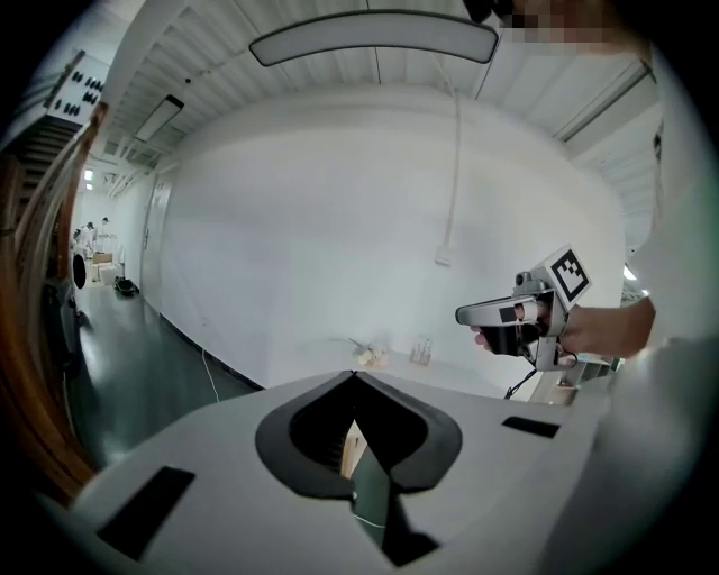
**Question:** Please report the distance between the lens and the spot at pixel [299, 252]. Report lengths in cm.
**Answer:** Roughly 101.8 cm.

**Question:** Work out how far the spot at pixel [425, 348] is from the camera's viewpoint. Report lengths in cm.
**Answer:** Roughly 87.3 cm.

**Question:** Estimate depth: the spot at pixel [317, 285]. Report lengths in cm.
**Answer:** Roughly 101.1 cm.

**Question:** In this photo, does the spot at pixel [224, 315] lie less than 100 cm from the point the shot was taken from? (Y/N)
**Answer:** N.

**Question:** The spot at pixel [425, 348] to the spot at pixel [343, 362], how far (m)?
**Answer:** Roughly 0.456 m.

